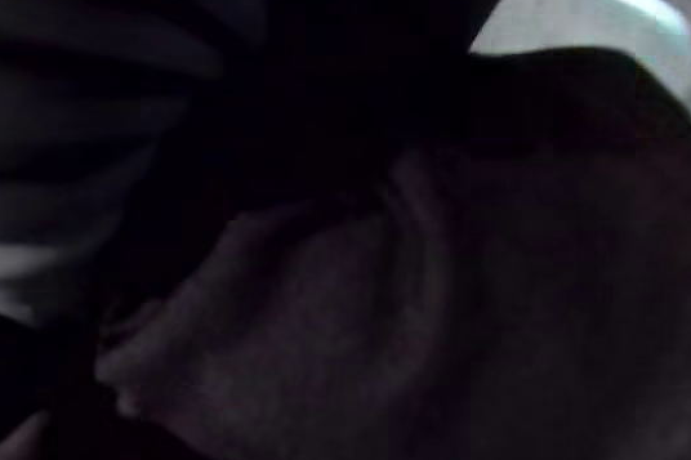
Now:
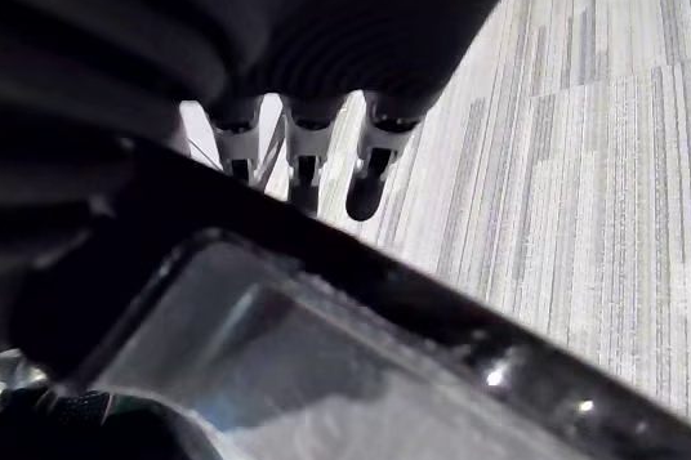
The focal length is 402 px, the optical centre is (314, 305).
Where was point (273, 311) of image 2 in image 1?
moved
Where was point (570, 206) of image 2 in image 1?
moved
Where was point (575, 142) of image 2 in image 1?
moved
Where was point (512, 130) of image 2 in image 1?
moved
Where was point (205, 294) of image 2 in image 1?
moved
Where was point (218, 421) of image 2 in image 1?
moved
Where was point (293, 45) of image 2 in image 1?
moved
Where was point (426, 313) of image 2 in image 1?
moved
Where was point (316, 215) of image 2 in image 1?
moved
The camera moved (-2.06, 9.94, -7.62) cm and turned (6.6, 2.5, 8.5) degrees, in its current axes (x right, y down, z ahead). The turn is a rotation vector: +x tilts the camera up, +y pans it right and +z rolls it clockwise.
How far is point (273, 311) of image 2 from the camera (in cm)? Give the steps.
In image 1: it moved, so can't triangulate
Estimated depth ≈ 7.5 cm
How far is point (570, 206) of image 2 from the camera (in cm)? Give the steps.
In image 1: it moved, so can't triangulate
Estimated depth ≈ 6.4 cm
